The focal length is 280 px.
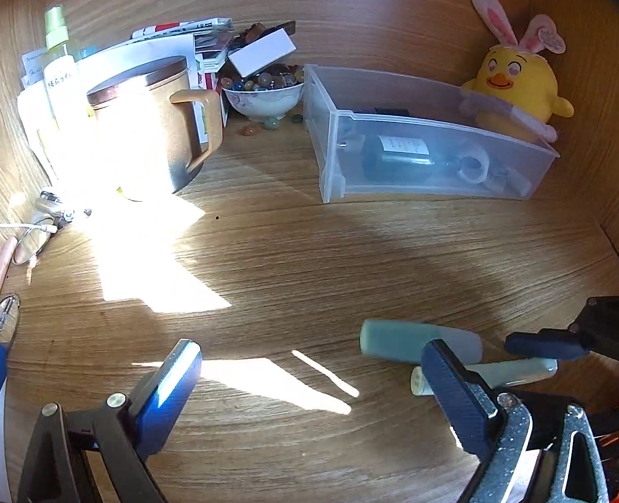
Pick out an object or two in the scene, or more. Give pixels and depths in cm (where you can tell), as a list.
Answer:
- slim tube [514, 370]: 11.5 cm
- clear plastic bin [329, 154]
- lidded mug [145, 123]: 16.2 cm
- yellow chick plush [519, 87]
- thick case [402, 340]: 12.9 cm

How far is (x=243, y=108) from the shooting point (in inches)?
11.32

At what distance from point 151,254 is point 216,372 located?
106mm

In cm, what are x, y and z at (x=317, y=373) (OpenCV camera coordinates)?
(0.4, 6.3, 13.3)

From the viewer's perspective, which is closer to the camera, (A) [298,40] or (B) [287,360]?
(B) [287,360]

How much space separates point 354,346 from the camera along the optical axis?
0.469 feet

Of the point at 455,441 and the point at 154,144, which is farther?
the point at 154,144

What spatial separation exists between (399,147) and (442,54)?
0.325 m

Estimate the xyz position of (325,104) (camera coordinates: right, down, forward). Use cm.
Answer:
(1.1, -10.2, 17.2)

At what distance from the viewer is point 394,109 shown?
295 mm

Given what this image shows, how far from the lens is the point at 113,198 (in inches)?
8.86

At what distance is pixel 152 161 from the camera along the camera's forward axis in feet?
0.613

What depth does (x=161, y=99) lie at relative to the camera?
0.158m

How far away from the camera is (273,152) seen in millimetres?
269

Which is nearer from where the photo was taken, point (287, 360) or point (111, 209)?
point (287, 360)

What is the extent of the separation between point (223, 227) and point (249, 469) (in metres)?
0.162

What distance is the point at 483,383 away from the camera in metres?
0.069

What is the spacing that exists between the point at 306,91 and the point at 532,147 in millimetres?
239
